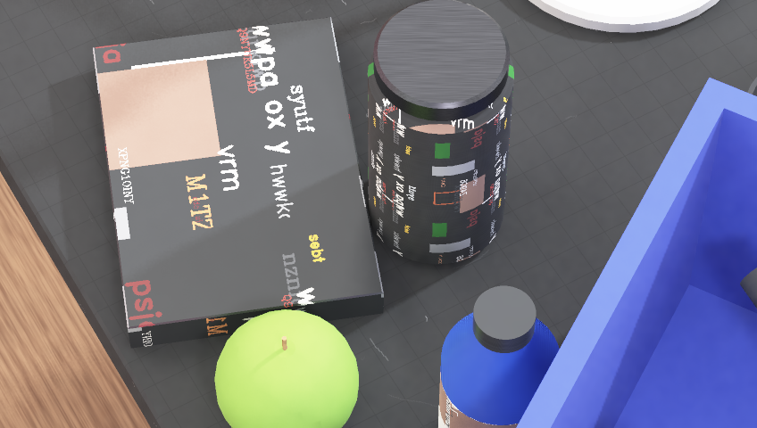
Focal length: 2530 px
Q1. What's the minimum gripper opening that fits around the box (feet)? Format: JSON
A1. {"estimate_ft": 0.4}

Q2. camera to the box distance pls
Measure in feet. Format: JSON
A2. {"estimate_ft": 4.6}

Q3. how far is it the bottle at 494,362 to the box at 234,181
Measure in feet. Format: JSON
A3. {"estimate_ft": 0.8}

